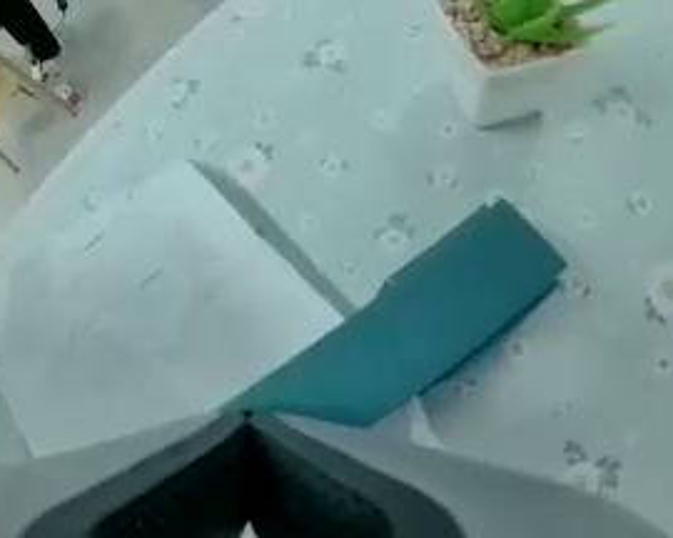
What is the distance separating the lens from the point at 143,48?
137.2 cm

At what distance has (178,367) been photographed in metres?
0.16

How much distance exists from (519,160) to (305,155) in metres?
0.10

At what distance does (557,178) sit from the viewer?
155 millimetres

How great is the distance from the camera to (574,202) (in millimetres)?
151

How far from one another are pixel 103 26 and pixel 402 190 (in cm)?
219.8

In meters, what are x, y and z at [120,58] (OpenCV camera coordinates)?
(-0.968, -0.983, 1.379)

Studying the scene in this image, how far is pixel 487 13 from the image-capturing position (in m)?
0.12

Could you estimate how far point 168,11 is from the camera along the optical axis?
1415 mm

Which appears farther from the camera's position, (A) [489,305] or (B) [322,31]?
(B) [322,31]

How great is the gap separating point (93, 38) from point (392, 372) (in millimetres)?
2236

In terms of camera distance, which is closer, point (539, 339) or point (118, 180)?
point (539, 339)

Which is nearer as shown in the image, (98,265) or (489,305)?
(489,305)

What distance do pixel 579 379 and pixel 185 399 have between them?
159 mm

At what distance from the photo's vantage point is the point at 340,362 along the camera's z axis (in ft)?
0.32

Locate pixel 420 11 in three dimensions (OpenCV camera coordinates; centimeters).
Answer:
(5.3, -14.3, 18.7)

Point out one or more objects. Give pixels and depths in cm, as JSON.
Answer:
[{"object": "paper", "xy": [145, 310], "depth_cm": 16.7}, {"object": "stapler", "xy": [417, 322], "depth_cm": 10.3}]

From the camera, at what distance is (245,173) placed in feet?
0.58
